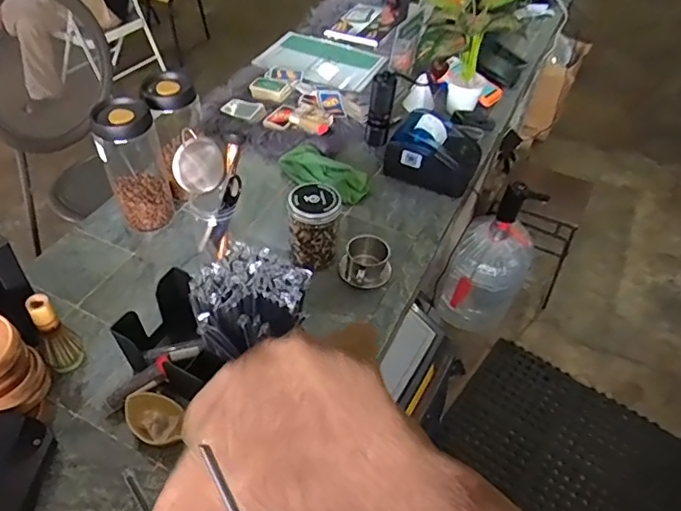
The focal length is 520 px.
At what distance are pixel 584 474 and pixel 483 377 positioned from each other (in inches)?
18.05

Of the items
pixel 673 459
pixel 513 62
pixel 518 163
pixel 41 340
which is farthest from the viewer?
pixel 518 163

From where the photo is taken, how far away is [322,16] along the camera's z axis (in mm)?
1726

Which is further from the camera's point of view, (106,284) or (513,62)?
(513,62)

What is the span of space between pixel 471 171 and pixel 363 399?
0.925 meters

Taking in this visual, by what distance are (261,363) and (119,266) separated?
67.5 cm

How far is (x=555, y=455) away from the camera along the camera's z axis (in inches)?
72.62

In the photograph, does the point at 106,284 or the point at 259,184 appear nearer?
the point at 106,284

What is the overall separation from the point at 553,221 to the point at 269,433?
78.87 inches

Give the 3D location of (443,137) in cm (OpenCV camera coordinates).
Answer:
(20.9, -24.1, 113.0)

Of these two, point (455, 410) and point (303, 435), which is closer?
point (303, 435)

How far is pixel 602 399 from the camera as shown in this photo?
206.1 centimetres

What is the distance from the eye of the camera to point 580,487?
177.0 cm

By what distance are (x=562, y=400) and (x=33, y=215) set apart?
1973 mm

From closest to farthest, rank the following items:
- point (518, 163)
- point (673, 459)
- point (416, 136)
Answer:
point (416, 136) < point (673, 459) < point (518, 163)

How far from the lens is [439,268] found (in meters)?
1.862

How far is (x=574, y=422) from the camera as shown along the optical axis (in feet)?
6.414

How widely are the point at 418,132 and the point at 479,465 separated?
1.229 metres

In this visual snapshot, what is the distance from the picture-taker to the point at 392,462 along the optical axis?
0.334 metres

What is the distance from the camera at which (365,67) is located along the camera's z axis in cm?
154.5

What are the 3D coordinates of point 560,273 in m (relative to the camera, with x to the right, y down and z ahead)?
(1.010, 0.092, 2.516)

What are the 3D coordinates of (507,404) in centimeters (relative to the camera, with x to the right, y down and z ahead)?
(61.5, 56.0, 196.1)

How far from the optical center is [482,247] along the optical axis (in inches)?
74.16
